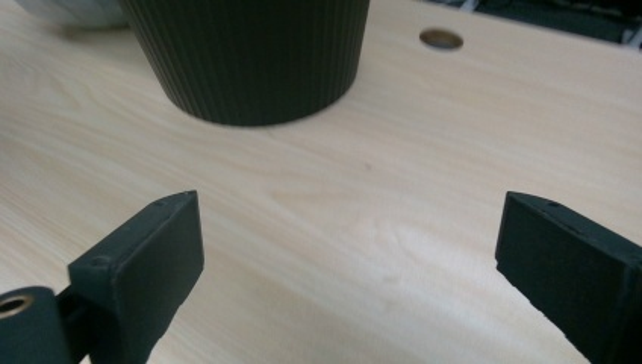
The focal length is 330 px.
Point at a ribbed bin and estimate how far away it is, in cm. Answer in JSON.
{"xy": [253, 58], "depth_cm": 22.8}
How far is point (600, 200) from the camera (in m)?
0.236
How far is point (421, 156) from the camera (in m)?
0.261
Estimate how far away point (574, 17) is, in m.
1.678
